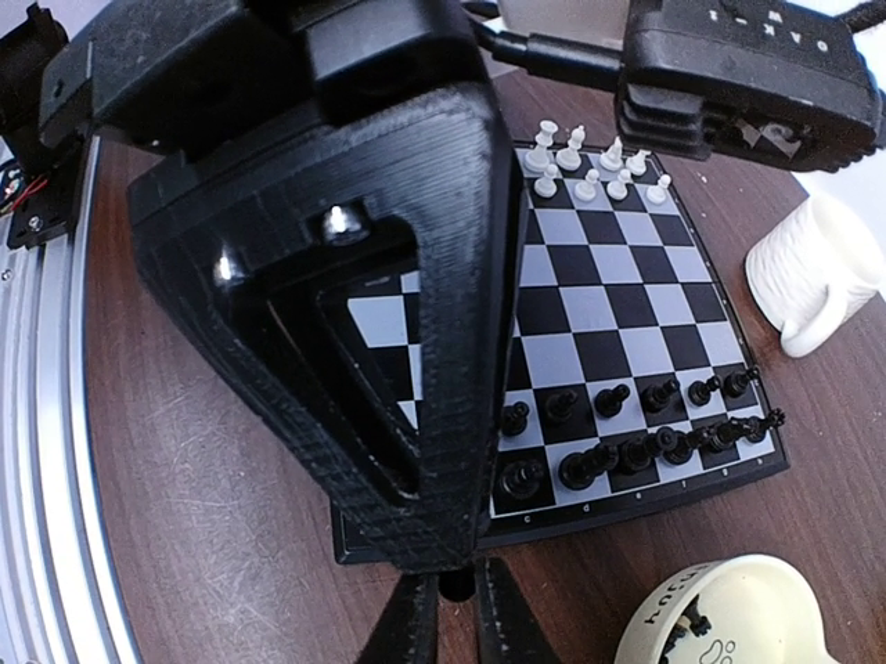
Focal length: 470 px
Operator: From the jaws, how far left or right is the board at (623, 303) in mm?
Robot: 107mm right
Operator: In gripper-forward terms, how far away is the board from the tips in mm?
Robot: 203mm
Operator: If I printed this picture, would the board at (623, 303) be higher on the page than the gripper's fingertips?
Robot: yes
